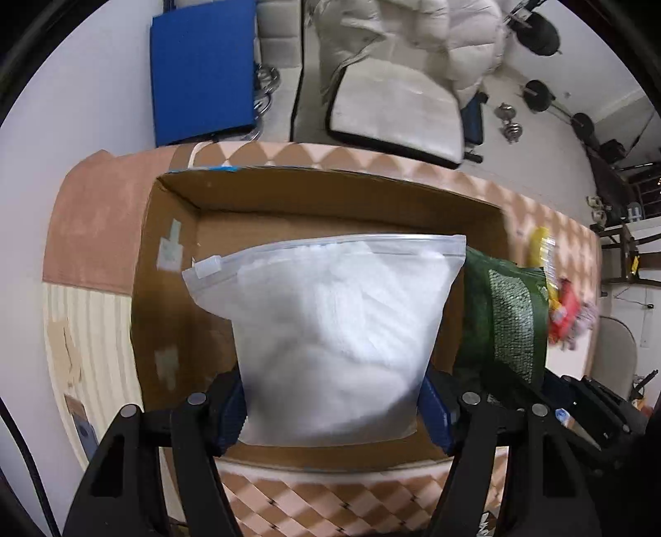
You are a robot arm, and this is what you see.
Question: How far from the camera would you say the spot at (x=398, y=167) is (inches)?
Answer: About 11.7 inches

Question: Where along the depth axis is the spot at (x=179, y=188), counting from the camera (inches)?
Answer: About 7.7 inches

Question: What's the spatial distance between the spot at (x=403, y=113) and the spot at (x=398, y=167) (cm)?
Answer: About 48.8 centimetres

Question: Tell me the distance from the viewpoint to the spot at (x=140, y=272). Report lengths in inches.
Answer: About 6.9 inches

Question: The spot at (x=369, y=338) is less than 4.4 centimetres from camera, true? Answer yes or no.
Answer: No

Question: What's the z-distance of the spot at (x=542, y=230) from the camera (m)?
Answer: About 0.301 metres

